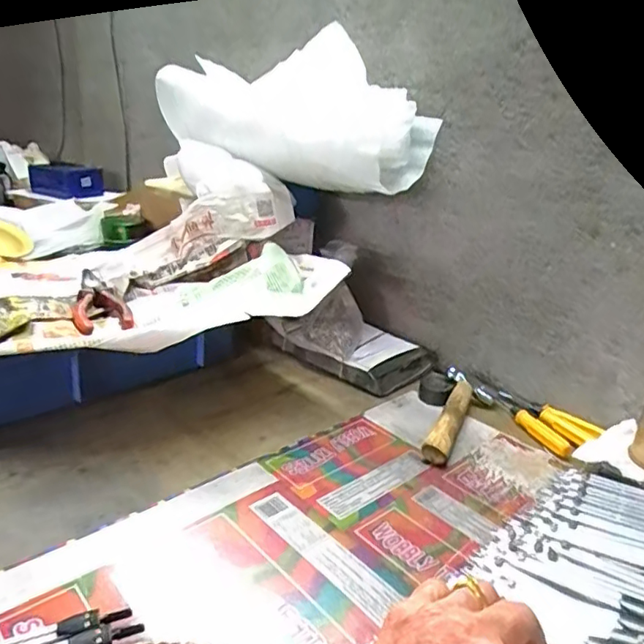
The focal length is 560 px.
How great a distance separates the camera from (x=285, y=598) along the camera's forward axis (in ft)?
1.215

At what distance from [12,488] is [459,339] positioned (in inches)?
19.34

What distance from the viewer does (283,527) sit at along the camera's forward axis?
43.1 centimetres

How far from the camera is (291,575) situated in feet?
1.275

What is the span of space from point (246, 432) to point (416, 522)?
190 millimetres

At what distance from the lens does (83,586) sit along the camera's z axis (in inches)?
14.40

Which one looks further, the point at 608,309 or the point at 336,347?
the point at 336,347

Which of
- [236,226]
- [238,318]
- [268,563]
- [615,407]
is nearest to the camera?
[268,563]

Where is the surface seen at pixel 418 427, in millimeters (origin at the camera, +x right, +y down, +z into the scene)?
(100, 110, 580)

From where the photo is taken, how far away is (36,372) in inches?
19.83

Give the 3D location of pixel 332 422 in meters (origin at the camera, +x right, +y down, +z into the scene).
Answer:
(0.011, 0.104, 0.574)

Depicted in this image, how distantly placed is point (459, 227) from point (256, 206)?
238 mm

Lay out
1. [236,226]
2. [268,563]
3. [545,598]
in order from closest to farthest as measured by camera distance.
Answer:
[545,598]
[268,563]
[236,226]

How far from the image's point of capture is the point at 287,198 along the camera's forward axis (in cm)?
65.3

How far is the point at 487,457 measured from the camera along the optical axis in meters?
0.534

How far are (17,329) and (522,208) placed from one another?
51.9 cm

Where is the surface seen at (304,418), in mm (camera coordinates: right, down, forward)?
(-19, 100, 578)

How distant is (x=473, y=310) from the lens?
2.163 feet

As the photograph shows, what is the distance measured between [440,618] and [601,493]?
0.280m

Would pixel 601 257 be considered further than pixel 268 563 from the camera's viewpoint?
Yes

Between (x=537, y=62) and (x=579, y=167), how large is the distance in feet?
0.371

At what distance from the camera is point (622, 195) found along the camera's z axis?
52.4 centimetres

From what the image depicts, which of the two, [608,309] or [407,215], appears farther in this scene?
[407,215]
